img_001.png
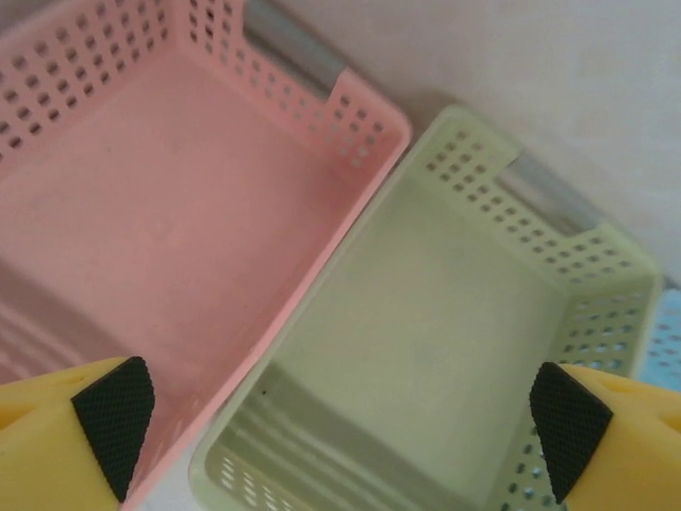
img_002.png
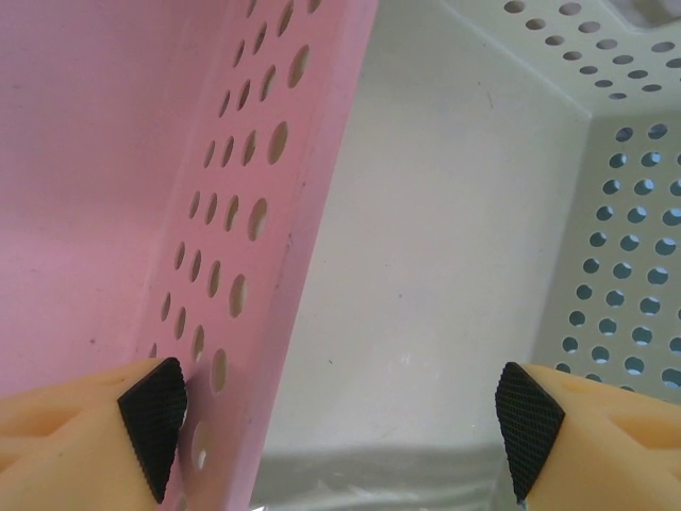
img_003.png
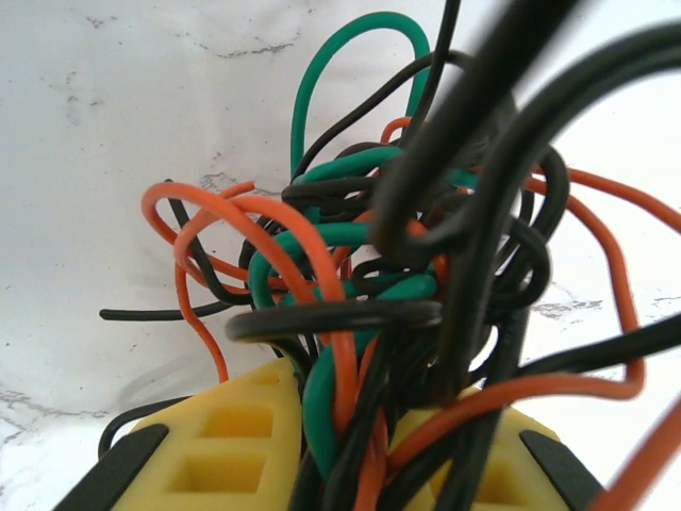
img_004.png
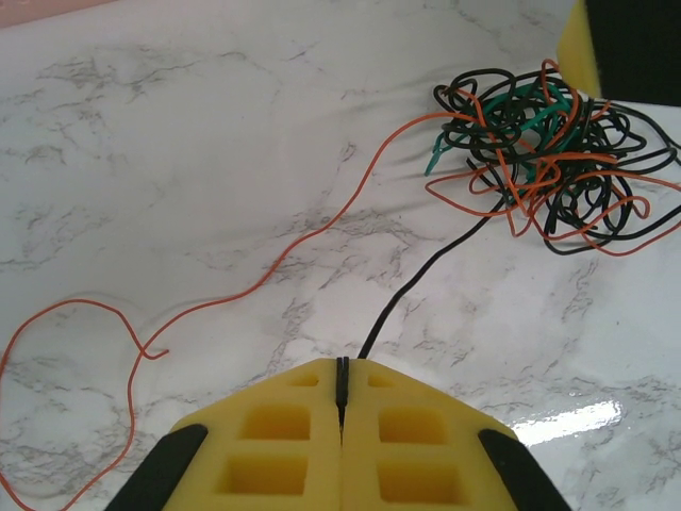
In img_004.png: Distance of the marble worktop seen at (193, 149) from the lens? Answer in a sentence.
The marble worktop seen at (193, 149) sits 256mm from the camera.

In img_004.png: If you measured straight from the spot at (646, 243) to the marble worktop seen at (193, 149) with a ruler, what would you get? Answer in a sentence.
The spot at (646, 243) and the marble worktop seen at (193, 149) are 283mm apart.

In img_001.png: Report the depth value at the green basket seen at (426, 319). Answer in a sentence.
From where the picture was taken, the green basket seen at (426, 319) is about 331mm away.

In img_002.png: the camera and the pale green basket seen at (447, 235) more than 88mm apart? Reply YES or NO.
YES

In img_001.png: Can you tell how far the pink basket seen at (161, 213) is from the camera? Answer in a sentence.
Along the camera's viewing axis, the pink basket seen at (161, 213) is 300mm out.

